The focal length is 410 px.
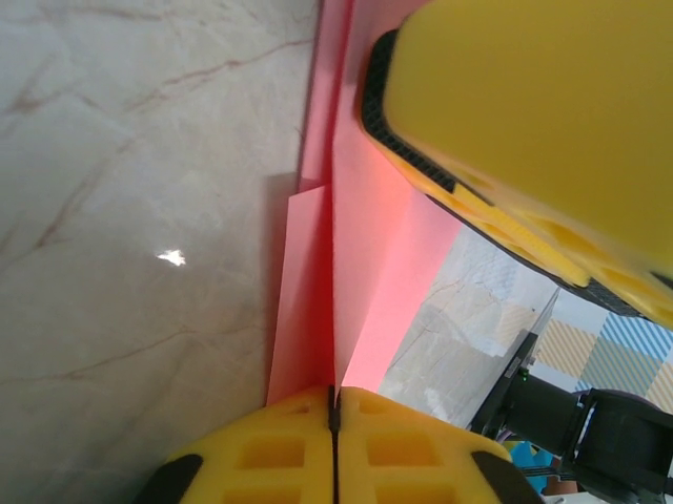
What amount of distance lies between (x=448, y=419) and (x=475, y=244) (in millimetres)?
137

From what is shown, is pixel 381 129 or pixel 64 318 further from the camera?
pixel 381 129

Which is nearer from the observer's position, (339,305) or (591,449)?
(339,305)

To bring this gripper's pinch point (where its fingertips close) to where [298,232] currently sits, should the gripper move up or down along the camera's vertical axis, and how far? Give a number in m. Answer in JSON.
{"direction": "up", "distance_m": 0.039}

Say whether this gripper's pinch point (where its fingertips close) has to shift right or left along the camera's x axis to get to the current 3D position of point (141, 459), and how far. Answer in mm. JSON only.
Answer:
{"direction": "left", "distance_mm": 28}

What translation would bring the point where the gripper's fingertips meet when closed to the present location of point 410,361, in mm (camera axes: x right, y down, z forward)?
(28, 3, 54)

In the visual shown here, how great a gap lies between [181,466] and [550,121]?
0.216 feet

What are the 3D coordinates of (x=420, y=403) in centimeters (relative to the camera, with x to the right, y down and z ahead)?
(3.9, 6.6, 18.0)

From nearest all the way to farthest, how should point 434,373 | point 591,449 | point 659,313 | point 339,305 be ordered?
point 659,313 < point 339,305 < point 434,373 < point 591,449

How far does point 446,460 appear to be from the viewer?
6.1cm

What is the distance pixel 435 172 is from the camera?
0.069 metres

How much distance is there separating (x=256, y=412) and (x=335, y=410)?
0.60 inches

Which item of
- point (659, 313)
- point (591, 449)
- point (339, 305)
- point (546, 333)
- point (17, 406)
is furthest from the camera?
point (546, 333)

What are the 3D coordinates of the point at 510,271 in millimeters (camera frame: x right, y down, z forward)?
(108, 11, 247)

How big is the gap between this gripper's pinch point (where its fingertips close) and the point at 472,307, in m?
0.125

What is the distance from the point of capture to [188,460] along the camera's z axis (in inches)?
2.42

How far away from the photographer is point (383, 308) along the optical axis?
11.0 centimetres

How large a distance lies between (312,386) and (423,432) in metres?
0.027

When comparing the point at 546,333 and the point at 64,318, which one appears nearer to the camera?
the point at 64,318

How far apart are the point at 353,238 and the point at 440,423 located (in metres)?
0.038

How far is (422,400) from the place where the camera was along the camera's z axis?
18.1 centimetres

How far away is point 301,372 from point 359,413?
0.049 feet

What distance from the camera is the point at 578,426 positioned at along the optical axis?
1.236 feet

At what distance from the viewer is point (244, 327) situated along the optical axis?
6.7 centimetres

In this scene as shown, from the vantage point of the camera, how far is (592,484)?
0.353m

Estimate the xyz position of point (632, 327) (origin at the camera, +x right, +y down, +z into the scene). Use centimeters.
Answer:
(44.9, 11.0, 60.7)

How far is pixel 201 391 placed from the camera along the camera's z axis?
0.210ft
